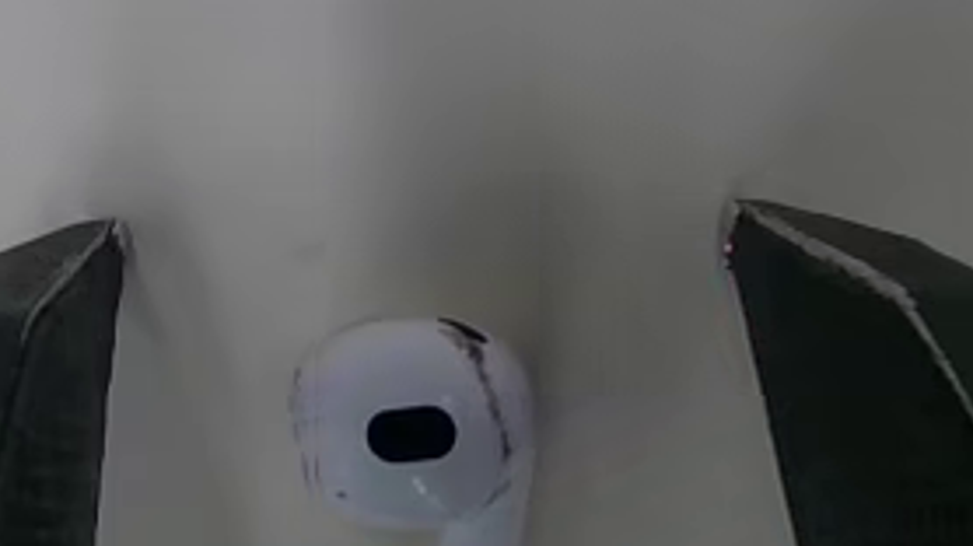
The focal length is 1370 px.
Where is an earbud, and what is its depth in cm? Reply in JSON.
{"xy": [411, 411], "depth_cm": 10.1}
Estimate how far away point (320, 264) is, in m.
0.104
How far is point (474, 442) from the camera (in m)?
0.101
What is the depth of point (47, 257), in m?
0.089
